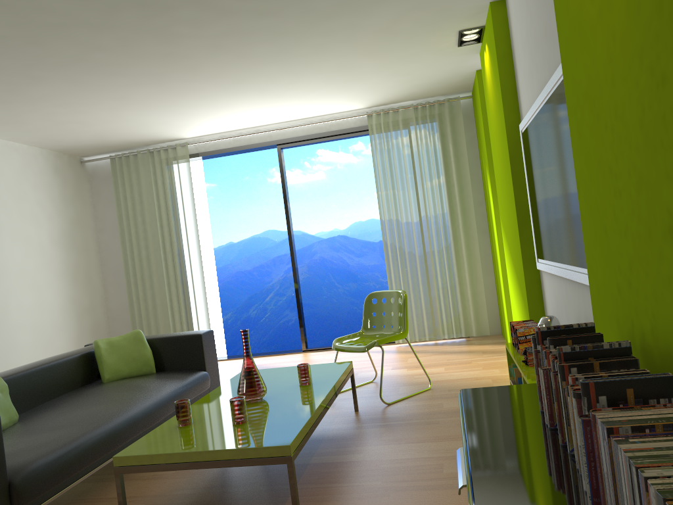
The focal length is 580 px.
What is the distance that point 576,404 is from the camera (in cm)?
114

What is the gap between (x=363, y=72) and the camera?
5069mm

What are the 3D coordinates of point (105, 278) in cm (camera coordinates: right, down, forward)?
(-284, 32, 717)

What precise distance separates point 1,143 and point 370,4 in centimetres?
414

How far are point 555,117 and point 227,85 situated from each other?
311 centimetres

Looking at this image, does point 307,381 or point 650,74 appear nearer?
point 650,74

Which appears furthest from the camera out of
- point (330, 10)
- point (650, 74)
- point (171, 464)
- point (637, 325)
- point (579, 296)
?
point (330, 10)

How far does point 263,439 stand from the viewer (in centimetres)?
252

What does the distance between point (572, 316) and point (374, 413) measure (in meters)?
1.53

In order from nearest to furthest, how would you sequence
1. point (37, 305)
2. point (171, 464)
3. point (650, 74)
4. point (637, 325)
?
point (650, 74)
point (637, 325)
point (171, 464)
point (37, 305)

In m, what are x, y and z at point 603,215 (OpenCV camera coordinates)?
(0.83, -0.12, 1.82)

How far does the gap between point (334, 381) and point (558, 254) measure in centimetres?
147

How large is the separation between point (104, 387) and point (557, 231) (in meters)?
3.09

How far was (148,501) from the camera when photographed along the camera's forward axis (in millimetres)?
2894

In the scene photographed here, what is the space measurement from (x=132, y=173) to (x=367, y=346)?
414 centimetres

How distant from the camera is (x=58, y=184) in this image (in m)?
6.58

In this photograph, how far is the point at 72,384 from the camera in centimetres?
408

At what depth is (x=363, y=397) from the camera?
4.38 m

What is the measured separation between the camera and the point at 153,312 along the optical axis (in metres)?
6.94

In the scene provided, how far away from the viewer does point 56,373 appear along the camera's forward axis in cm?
393

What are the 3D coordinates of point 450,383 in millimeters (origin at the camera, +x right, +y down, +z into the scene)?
(875, 1006, 4473)

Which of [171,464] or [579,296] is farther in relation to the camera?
[579,296]

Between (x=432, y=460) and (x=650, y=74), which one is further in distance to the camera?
(x=432, y=460)
